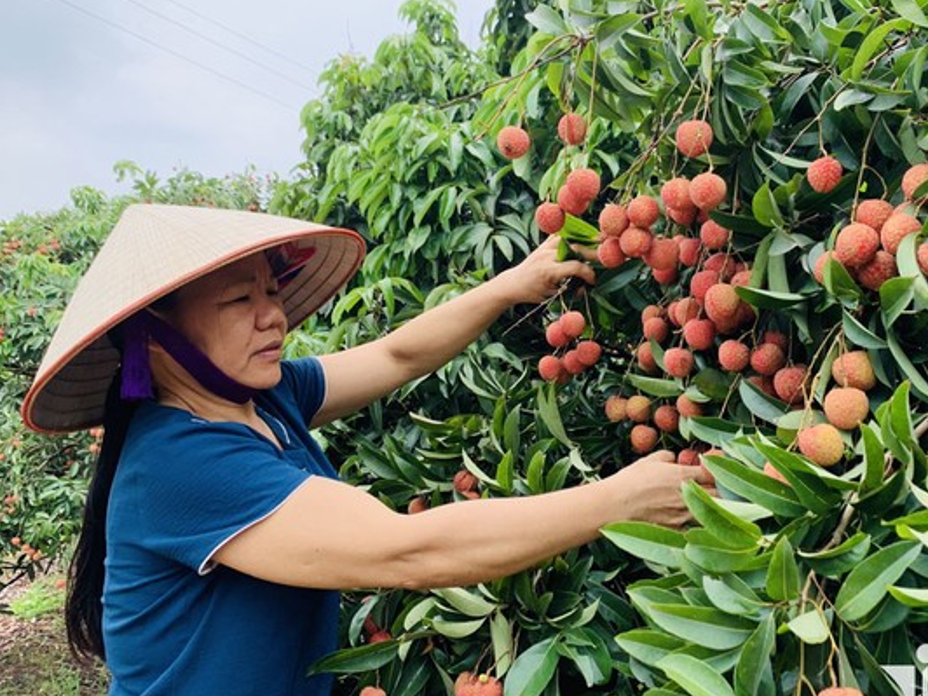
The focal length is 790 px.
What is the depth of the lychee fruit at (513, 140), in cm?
119.0
